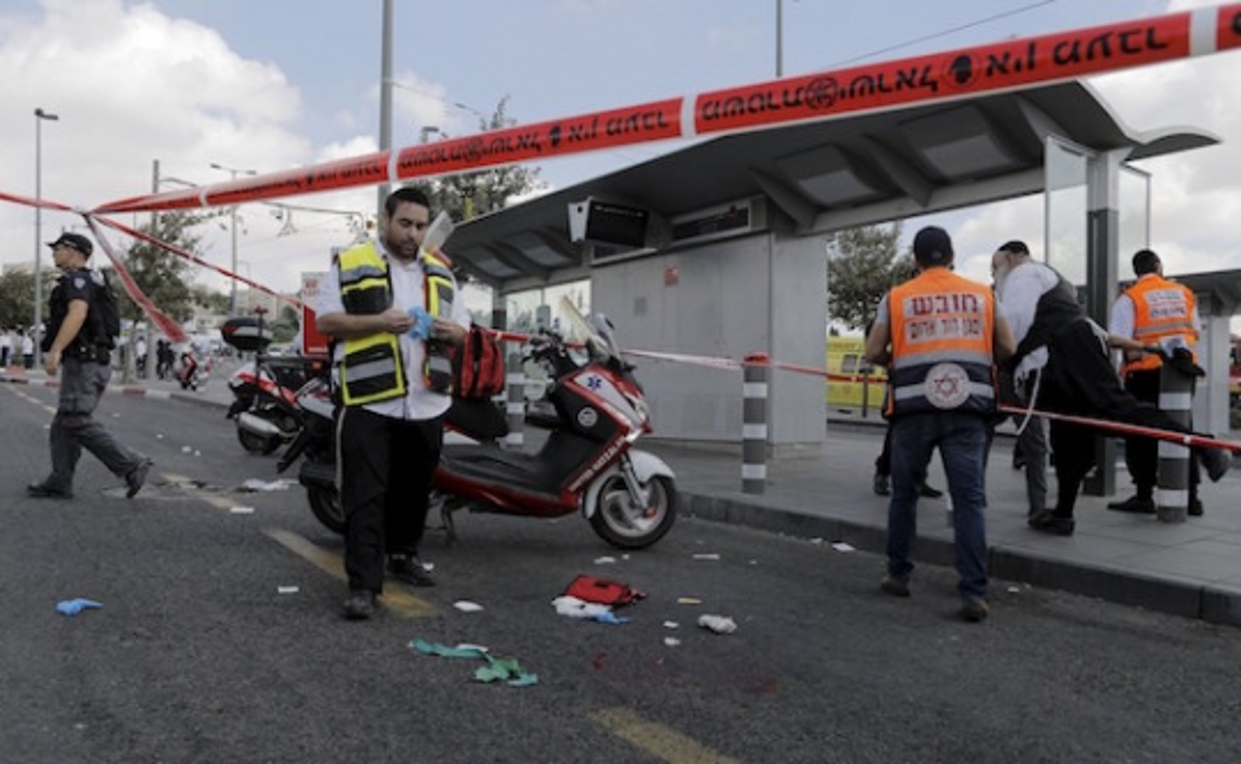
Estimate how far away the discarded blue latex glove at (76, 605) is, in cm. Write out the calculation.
Edges: (55, 610), (100, 602)
Actual size ≈ 18.6 cm
Apparent size = √((100 − 55)² + (610 − 602)²) = 46 px
Focal length ≈ 980 px
Depth = focal length × actual size / apparent size = 980 × 18.6 / 46 = 396.3 cm
